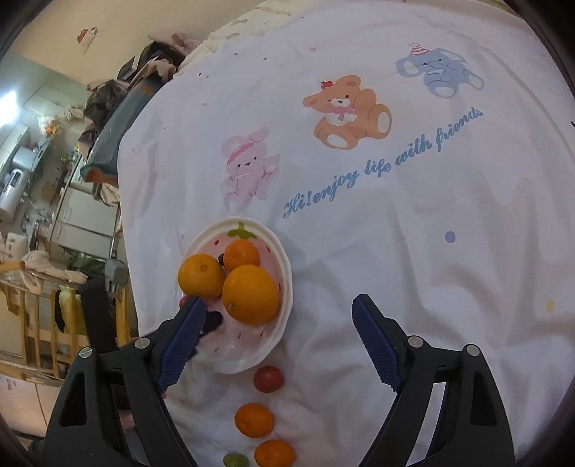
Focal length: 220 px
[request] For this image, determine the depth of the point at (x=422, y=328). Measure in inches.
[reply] 5.7 inches or so.
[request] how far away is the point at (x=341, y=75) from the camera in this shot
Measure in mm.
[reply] The camera is 258 millimetres from the point at (x=341, y=75).
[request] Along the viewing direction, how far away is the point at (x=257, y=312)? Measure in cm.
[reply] About 20.5 centimetres from the camera.
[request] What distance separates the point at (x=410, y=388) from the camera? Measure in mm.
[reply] I'd say 48 millimetres.
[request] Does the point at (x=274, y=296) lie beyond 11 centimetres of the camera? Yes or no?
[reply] Yes.
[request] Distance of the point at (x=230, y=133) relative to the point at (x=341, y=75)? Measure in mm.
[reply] That's roughly 216 millimetres.
